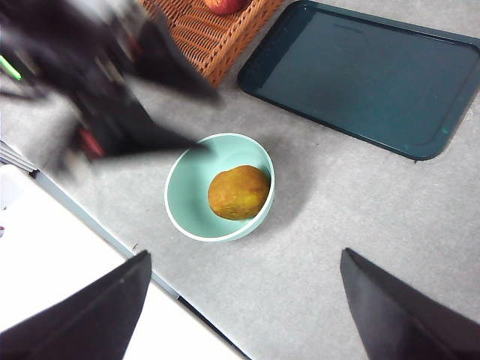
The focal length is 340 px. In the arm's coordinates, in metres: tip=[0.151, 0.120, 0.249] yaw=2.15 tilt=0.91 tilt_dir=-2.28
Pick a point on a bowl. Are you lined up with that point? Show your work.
Bowl: at (184, 196)
Spot straight below the gripper: (326, 321)
Error right in the picture ≈ -0.142 m
Error up in the picture ≈ 0.129 m
Picture right, in the arm's axes = (cos(yaw), sin(yaw)) = (cos(2.15), sin(2.15)) = (-0.547, 0.837)
Picture up, in the arm's axes = (-sin(yaw), cos(yaw)) = (-0.837, -0.547)
Move = error right × picture right + error up × picture up = -0.142 × (-0.547, 0.837) + 0.129 × (-0.837, -0.547) = (-0.030, -0.189) m
Target = tip + move = (0.151, 0.120) + (-0.030, -0.189) = (0.121, -0.069) m
Distance to move = √((-0.030)² + (-0.189)²) = 0.191 m
Lined up (within 0.02 m)? 0.191 ≥ 0.02, so no
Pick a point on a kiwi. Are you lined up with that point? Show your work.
Kiwi: at (238, 192)
Spot straight below the gripper: (326, 321)
Error right in the picture ≈ -0.069 m
Error up in the picture ≈ 0.117 m
Picture right, in the arm's axes = (cos(yaw), sin(yaw)) = (cos(2.15), sin(2.15)) = (-0.547, 0.837)
Picture up, in the arm's axes = (-sin(yaw), cos(yaw)) = (-0.837, -0.547)
Move = error right × picture right + error up × picture up = -0.069 × (-0.547, 0.837) + 0.117 × (-0.837, -0.547) = (-0.060, -0.122) m
Target = tip + move = (0.151, 0.120) + (-0.060, -0.122) = (0.091, -0.002) m
Distance to move = √((-0.060)² + (-0.122)²) = 0.136 m
Lined up (within 0.02 m)? 0.136 ≥ 0.02, so no
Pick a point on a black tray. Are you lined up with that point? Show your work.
Black tray: at (360, 75)
Spot straight below the gripper: (326, 321)
Error right in the picture ≈ 0.068 m
Error up in the picture ≈ 0.271 m
Picture right, in the arm's axes = (cos(yaw), sin(yaw)) = (cos(2.15), sin(2.15)) = (-0.547, 0.837)
Picture up, in the arm's axes = (-sin(yaw), cos(yaw)) = (-0.837, -0.547)
Move = error right × picture right + error up × picture up = 0.068 × (-0.547, 0.837) + 0.271 × (-0.837, -0.547) = (-0.264, -0.091) m
Target = tip + move = (0.151, 0.120) + (-0.264, -0.091) = (-0.113, 0.029) m
Distance to move = √((-0.264)² + (-0.091)²) = 0.279 m
Lined up (within 0.02 m)? 0.279 ≥ 0.02, so no
